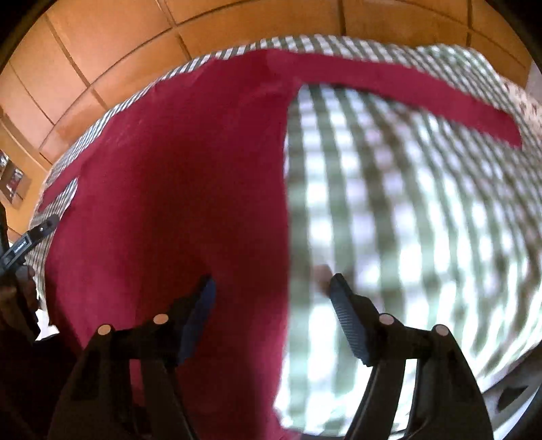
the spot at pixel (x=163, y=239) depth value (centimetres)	16.0
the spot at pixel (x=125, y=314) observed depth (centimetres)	13.9
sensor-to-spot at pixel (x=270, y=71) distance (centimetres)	22.1
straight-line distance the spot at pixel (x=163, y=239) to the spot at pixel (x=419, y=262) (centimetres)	19.2
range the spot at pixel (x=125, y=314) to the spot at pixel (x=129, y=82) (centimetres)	68.1
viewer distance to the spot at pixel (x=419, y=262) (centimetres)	10.6
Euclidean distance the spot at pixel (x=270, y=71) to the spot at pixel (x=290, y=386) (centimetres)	32.9
